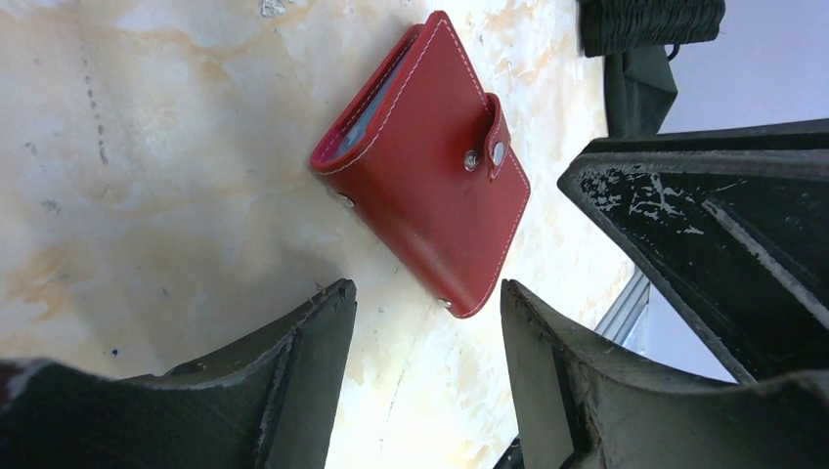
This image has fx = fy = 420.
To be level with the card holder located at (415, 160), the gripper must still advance 0.030 m.
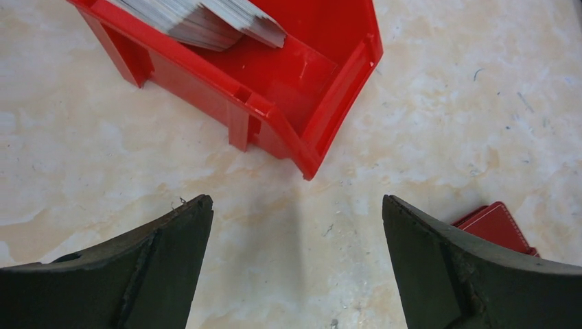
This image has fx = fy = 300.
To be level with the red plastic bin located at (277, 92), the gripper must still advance 0.113 m.
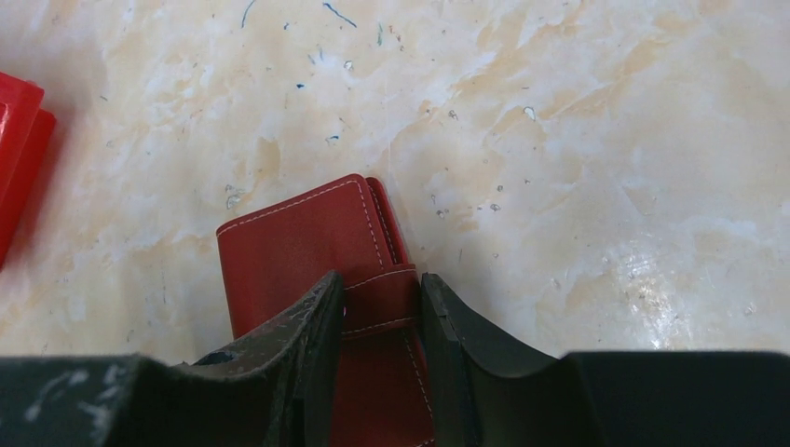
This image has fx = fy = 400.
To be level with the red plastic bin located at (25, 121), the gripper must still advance 0.099 m.
